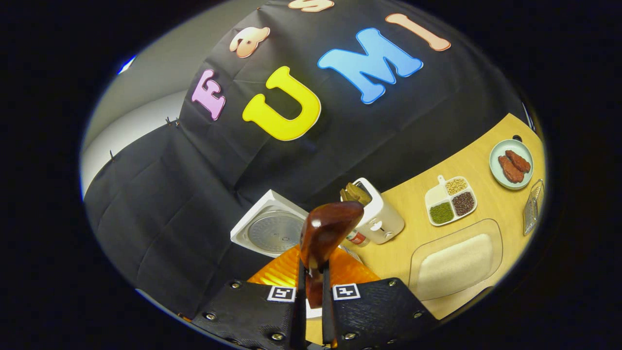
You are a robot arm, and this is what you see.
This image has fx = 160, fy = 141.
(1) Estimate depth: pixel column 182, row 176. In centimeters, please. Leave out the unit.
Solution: 72.6
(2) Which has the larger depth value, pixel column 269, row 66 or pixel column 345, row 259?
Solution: pixel column 269, row 66
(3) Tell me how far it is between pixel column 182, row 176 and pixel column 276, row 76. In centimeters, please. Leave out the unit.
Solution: 84.0
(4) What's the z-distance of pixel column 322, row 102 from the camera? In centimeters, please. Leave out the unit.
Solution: 53.0
